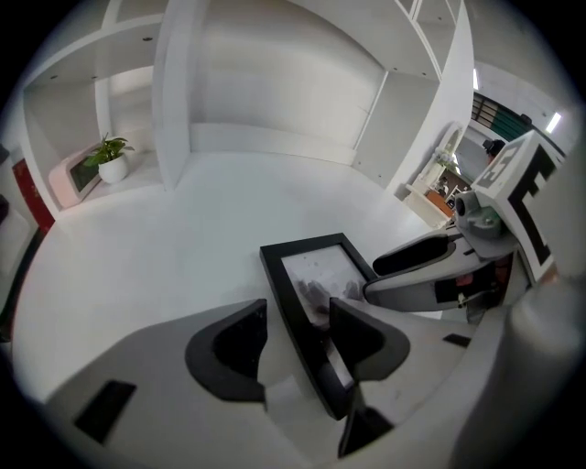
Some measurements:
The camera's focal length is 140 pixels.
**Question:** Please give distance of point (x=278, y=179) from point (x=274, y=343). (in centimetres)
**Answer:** 27.0 cm

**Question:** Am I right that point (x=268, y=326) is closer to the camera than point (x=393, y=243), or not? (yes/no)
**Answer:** Yes

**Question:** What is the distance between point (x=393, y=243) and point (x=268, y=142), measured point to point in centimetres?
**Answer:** 44.1 cm

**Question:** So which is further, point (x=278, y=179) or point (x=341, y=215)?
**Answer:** Point (x=278, y=179)

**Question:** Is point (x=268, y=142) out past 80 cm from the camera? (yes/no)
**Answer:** No

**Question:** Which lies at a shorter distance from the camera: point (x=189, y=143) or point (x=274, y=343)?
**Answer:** Point (x=274, y=343)

